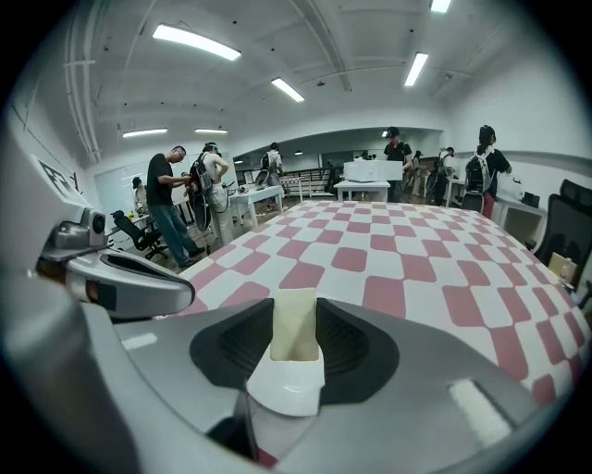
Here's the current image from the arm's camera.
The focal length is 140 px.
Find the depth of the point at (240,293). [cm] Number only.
22.9
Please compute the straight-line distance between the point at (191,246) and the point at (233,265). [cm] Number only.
213.4
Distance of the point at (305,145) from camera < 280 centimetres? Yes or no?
No
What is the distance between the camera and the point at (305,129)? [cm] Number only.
387.8
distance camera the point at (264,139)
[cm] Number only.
455.2
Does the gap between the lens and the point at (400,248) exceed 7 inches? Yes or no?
Yes
